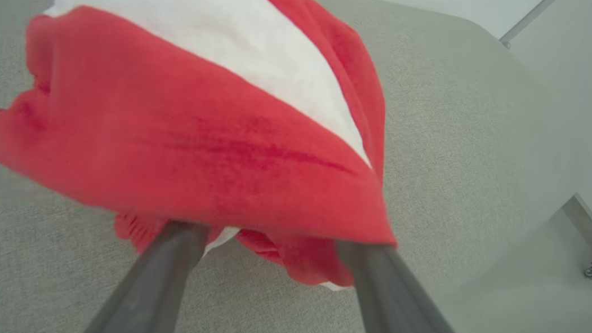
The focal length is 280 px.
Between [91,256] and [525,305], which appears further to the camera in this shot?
[525,305]

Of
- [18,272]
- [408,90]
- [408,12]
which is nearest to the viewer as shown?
[18,272]

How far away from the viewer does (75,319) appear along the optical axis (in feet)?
0.426

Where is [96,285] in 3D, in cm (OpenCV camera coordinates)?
(-10.9, 6.5, 13.8)

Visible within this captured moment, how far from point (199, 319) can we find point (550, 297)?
1109mm

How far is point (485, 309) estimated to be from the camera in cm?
68.6

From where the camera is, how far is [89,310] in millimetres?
133

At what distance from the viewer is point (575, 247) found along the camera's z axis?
1006 millimetres

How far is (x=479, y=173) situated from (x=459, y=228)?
0.302 ft

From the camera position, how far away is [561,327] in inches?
30.70

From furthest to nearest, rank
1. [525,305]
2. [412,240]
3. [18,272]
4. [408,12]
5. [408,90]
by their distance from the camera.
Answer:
[525,305] > [408,12] > [408,90] > [412,240] > [18,272]

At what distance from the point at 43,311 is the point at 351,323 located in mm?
180

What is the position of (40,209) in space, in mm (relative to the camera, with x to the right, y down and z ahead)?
(-147, 24, 145)

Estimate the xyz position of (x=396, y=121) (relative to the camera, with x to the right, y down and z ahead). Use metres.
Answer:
(0.109, -0.048, 0.304)

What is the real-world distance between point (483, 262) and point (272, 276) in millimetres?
212

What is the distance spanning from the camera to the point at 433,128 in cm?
32.8

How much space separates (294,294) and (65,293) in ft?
0.424

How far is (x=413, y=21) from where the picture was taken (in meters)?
0.456

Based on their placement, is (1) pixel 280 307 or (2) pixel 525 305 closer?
(1) pixel 280 307

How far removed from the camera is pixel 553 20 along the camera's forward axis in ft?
2.720

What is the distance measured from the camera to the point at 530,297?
779 mm

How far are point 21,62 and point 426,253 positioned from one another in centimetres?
34.4
